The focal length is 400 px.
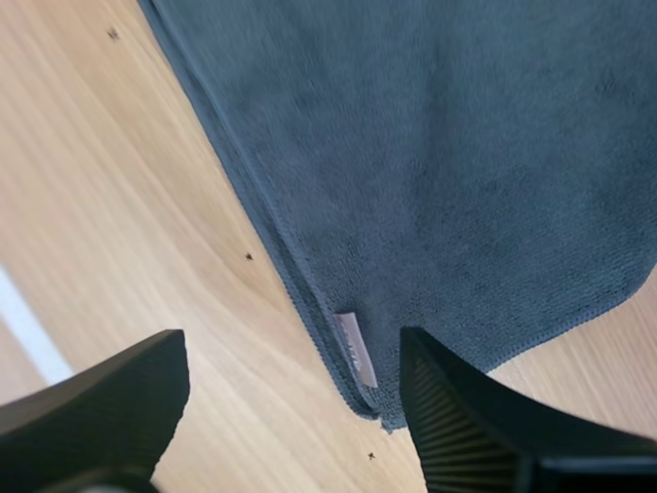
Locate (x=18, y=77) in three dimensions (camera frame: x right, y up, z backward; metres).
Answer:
(-0.135, 0.072, -0.169)

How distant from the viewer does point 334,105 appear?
7.37 inches

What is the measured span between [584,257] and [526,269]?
3.4 cm

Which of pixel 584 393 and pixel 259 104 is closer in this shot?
pixel 259 104

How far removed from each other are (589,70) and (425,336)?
0.609ft

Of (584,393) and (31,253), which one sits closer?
(31,253)

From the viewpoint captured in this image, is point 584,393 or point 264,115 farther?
point 584,393

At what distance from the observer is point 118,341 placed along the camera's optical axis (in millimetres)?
181

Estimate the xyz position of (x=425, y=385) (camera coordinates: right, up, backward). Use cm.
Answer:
(2.1, -3.3, -9.4)

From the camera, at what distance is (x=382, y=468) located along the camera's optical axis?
203mm

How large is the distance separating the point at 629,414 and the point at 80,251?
29.7 cm

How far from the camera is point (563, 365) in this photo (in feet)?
0.70

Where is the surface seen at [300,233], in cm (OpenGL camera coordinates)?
(-1.7, 0.6, -18.8)

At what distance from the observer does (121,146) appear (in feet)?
0.58

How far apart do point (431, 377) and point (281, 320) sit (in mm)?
112

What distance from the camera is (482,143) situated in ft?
0.65

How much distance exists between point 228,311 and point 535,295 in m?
0.15

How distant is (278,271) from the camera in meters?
0.19

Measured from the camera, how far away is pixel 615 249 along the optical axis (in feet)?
0.69

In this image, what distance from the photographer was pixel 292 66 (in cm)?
18.3

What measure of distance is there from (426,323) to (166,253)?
0.13m
